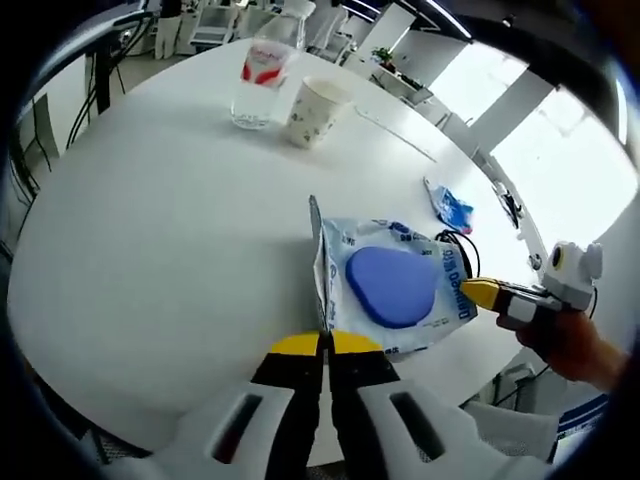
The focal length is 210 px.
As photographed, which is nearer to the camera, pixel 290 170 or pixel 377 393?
pixel 377 393

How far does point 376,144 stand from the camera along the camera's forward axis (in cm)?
37.0

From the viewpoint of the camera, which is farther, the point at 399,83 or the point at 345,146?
the point at 399,83

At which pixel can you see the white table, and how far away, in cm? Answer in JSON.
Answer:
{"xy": [161, 229], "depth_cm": 12.8}

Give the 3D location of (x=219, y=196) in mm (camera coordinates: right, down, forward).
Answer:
(-94, -37, 167)

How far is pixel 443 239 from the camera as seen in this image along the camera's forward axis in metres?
0.300

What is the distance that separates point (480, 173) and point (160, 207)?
1553 millimetres

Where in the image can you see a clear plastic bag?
(401, 290)

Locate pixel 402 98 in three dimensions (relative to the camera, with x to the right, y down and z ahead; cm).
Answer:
(115.9, -212.8, 254.3)

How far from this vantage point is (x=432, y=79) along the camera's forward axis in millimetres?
2965

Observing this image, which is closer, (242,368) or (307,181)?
(242,368)

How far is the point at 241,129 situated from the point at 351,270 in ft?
0.693

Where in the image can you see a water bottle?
(263,74)

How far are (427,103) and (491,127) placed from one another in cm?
109.4

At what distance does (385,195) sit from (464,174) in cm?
65.1

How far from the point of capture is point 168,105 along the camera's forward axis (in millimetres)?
186

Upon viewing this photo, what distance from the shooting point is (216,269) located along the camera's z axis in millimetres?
138

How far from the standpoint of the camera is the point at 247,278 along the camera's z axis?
14.6 centimetres

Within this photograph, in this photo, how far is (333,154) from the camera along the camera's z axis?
278 millimetres

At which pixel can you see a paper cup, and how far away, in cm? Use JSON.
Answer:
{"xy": [318, 110], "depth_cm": 20.1}

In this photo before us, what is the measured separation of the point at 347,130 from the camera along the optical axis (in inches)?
13.56
